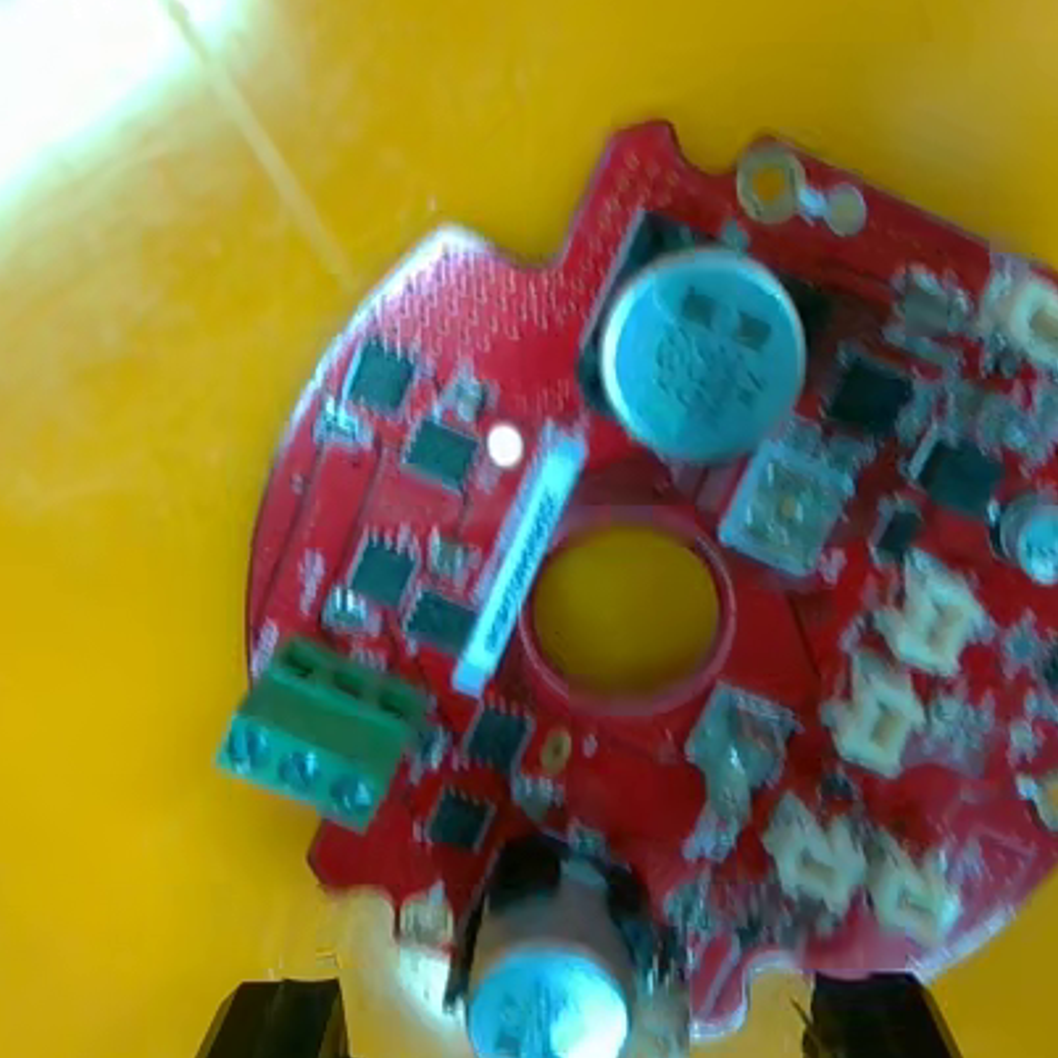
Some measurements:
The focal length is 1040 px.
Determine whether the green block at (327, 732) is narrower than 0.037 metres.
yes
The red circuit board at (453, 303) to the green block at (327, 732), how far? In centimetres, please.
4
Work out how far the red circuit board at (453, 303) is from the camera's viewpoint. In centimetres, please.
9
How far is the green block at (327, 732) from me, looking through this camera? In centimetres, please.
9
